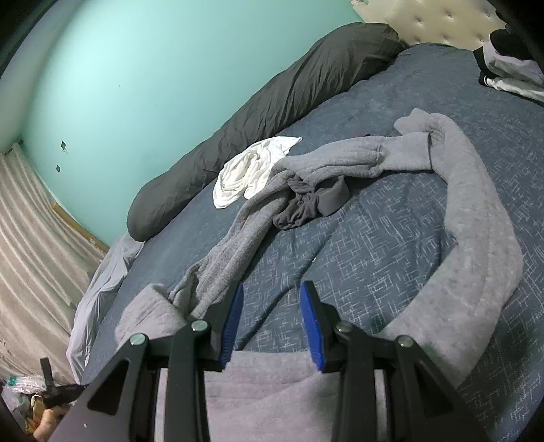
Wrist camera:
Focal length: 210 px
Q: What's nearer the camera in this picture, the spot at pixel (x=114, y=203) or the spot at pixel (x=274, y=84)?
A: The spot at pixel (x=274, y=84).
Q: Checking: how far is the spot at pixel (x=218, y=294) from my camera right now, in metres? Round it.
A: About 0.30 m.
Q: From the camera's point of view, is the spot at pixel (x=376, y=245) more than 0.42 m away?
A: No.
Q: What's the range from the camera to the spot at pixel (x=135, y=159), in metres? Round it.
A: About 1.16 m.
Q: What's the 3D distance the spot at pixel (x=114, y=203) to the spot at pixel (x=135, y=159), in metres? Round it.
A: About 0.48 m.
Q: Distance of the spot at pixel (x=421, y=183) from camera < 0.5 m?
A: Yes.
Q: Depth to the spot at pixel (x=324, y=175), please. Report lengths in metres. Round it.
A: About 0.27 m.
